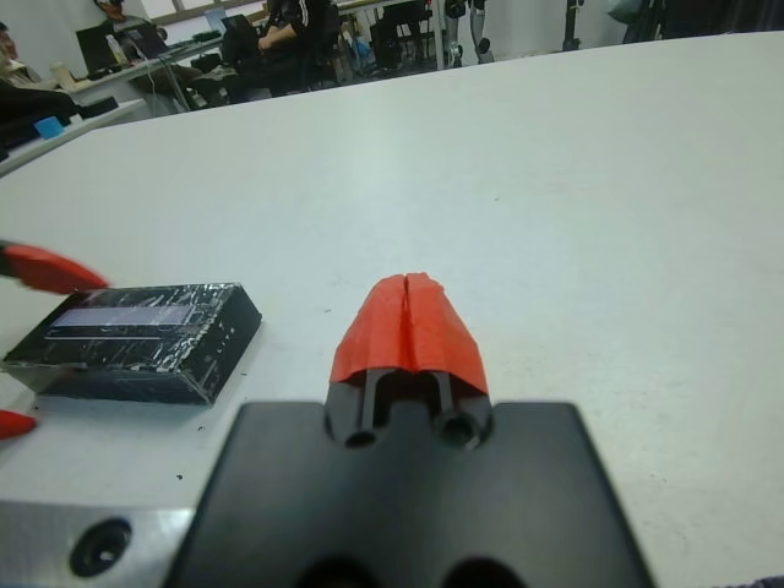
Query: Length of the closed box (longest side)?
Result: 0.112 m
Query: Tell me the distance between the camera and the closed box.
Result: 0.158 m
